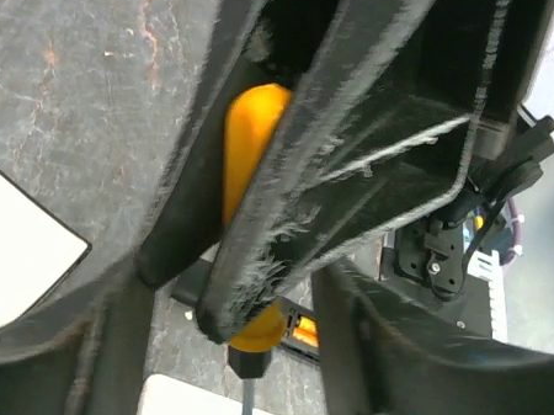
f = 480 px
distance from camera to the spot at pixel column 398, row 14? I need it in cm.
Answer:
8.8 cm
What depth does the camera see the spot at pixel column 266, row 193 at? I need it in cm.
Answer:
9.6 cm
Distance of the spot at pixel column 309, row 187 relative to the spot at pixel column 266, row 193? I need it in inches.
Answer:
0.5 in
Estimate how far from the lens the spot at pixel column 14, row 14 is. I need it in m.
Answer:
0.465 m
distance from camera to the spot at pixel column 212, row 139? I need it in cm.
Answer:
10.7 cm
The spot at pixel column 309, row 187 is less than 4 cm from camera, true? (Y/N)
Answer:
N
